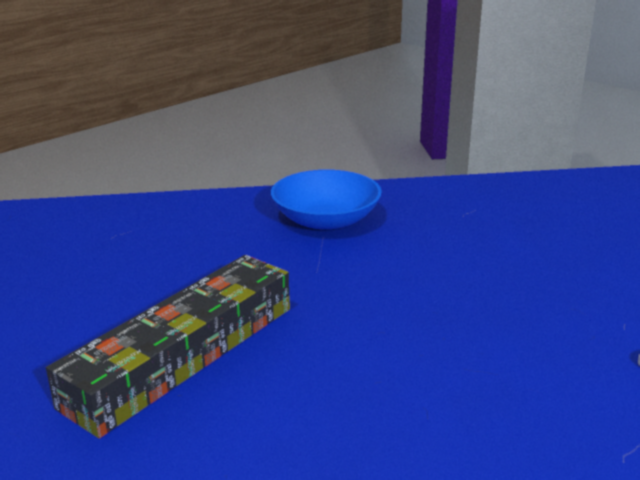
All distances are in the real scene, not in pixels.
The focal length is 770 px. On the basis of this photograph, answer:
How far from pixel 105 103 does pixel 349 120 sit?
1.104 m

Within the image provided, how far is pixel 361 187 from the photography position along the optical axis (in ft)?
2.544

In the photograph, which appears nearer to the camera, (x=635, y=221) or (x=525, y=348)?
(x=525, y=348)

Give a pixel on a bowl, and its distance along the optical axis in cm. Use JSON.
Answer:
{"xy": [326, 197], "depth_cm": 78.6}

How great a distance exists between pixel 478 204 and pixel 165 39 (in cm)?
308.1

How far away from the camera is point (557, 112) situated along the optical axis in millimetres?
1892

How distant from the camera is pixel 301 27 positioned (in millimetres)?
4196

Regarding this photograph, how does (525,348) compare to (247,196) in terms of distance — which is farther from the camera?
(247,196)

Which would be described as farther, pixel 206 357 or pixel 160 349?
pixel 206 357

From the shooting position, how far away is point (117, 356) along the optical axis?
500 millimetres

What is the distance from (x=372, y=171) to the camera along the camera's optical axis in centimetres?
299.7

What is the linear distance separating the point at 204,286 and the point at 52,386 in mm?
132

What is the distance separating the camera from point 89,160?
3122 millimetres

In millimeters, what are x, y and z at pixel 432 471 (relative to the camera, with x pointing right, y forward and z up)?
(66, 457, -137)

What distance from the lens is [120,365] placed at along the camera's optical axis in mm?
492

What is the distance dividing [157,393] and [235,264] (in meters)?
0.131

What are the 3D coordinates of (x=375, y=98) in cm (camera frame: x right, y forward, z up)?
(27.5, 382.6, 70.1)

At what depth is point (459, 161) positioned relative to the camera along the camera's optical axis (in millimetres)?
2001
